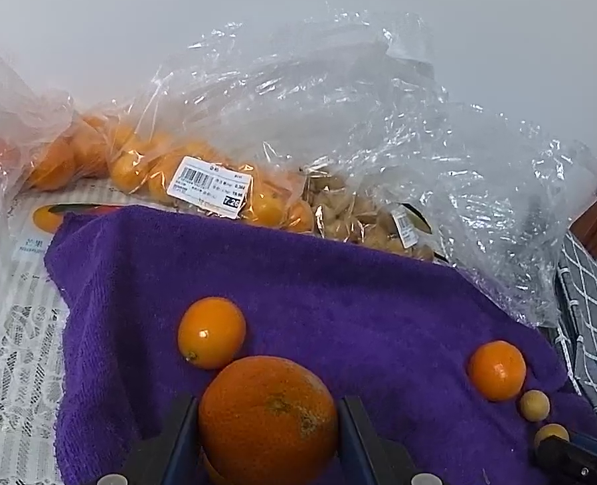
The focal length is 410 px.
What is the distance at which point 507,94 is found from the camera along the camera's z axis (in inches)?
17.45

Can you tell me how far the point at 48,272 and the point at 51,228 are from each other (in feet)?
0.137

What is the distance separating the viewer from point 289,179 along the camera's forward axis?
1.115 feet

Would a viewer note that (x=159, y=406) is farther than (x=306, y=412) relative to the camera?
Yes

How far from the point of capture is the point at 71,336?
0.151 m

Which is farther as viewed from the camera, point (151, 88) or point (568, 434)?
point (151, 88)

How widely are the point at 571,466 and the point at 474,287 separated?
170 millimetres

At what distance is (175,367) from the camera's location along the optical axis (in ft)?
0.586

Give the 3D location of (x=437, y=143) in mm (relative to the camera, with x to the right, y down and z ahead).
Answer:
(127, -93, 355)

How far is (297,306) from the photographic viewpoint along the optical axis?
0.840 feet

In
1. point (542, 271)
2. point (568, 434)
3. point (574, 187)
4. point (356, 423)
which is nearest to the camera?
point (356, 423)

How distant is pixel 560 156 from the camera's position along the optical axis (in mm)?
266

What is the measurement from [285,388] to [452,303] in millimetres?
246

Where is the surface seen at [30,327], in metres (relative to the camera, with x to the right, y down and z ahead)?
(-0.131, 0.038, 0.166)

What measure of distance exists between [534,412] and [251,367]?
239 mm

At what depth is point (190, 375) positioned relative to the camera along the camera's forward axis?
179mm

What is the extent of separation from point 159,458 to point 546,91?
58.0 cm

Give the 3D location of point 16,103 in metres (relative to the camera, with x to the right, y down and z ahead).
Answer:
(-0.182, -0.100, 0.213)

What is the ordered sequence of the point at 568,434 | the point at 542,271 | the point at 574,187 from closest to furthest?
the point at 568,434
the point at 574,187
the point at 542,271

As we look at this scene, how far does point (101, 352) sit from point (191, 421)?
5.9 cm

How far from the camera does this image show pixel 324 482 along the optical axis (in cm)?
15.7

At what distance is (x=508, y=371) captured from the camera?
0.235 metres

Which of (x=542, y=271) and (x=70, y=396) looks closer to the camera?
(x=70, y=396)
